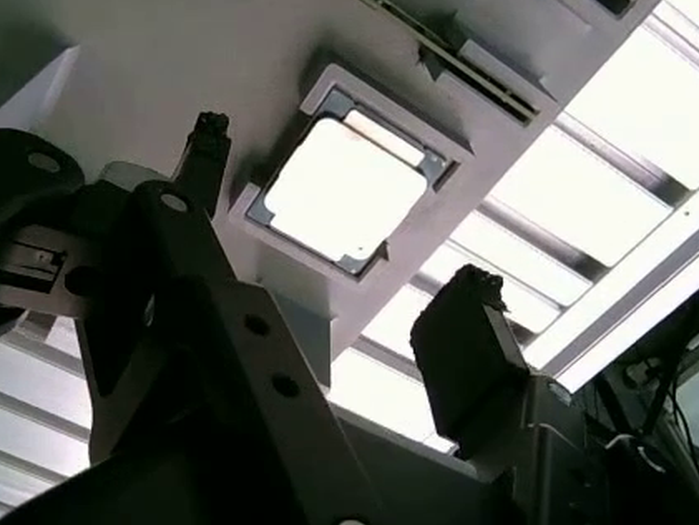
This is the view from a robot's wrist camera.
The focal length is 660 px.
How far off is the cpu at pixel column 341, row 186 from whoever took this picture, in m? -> It's 0.216 meters away.
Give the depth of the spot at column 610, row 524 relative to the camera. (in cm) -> The camera is 9.0 centimeters from the spot at column 610, row 524.
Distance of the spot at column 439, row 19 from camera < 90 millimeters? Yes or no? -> no
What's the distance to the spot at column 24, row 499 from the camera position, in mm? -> Close to 334 millimeters.
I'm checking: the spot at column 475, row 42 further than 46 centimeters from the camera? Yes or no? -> no
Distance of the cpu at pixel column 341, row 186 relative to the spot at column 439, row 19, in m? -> About 0.059 meters, straight-line.
